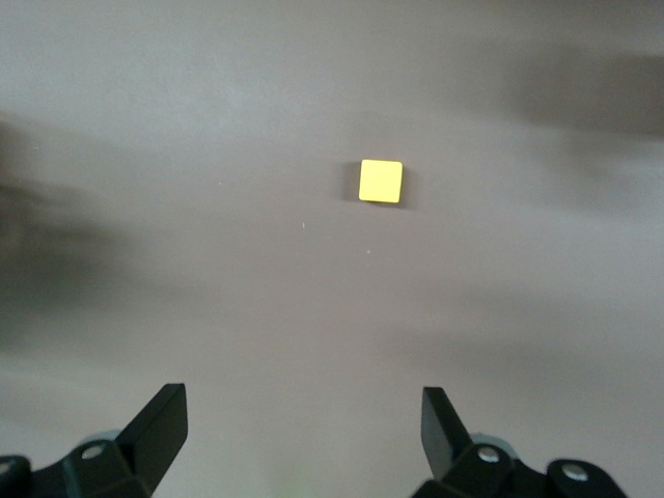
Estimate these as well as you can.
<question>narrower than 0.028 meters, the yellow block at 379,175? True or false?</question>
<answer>False.</answer>
